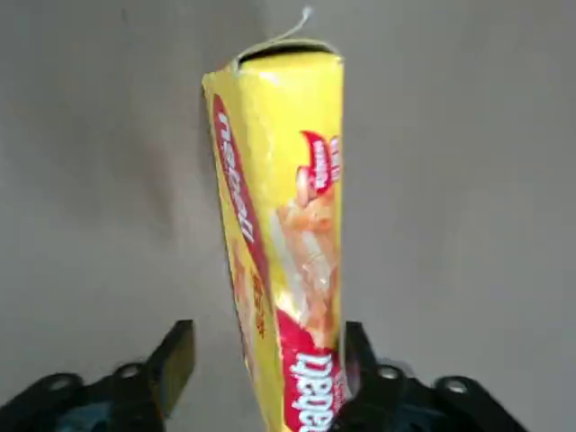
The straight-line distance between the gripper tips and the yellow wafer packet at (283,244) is 6 cm.
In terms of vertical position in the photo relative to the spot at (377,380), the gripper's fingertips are further up.
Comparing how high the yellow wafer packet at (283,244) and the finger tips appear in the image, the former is higher.
